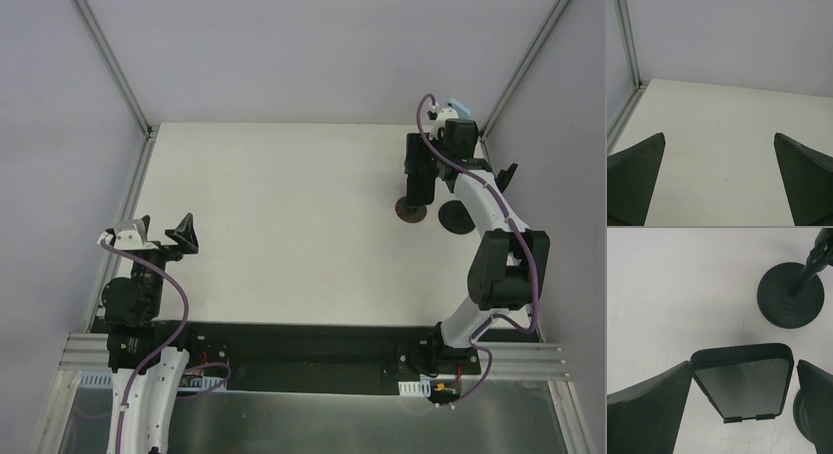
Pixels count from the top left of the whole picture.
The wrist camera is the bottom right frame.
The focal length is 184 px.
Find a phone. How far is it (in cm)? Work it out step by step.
Location: (743, 383)
Edges: (700, 387), (790, 379)
Apparent size = √((790 − 700)² + (387 − 379)²) = 90 px
Real size ≈ 7.5 cm
Distance = focal length × real size ÷ apparent size = 184 × 7.5 ÷ 90 = 15.3 cm
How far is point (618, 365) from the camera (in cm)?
31.0
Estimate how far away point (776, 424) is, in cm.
30.2
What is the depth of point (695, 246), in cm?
32.3
